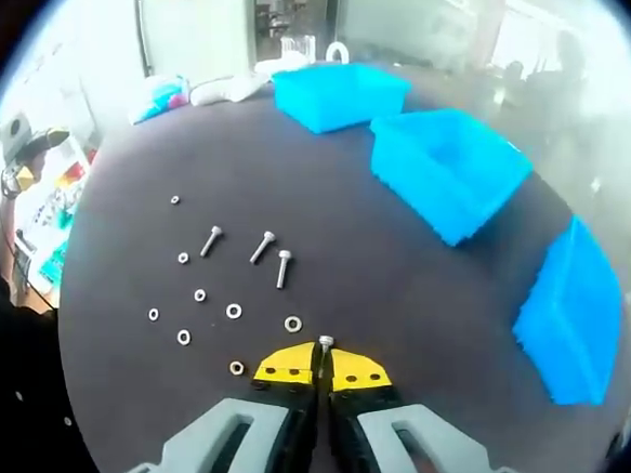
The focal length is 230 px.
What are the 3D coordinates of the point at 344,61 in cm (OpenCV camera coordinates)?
(7.5, -50.2, 51.1)

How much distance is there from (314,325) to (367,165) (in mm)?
158

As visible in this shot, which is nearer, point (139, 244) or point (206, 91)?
point (139, 244)

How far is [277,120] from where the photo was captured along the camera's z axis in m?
0.268

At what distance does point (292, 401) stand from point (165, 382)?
104mm

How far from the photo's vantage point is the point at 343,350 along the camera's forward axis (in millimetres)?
119

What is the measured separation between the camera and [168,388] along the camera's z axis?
98mm

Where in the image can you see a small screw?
(324, 341)

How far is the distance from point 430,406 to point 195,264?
181mm

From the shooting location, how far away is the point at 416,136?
20.1 cm

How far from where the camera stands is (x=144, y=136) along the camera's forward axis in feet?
0.911

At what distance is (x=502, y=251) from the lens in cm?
15.6

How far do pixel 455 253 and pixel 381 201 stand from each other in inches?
2.93

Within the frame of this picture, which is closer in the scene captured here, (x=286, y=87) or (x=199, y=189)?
(x=199, y=189)

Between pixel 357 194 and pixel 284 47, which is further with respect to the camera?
pixel 284 47

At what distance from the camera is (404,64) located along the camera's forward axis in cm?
46.2

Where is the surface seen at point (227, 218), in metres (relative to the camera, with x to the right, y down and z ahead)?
(-0.070, -0.015, 0.174)

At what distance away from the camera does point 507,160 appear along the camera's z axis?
184mm
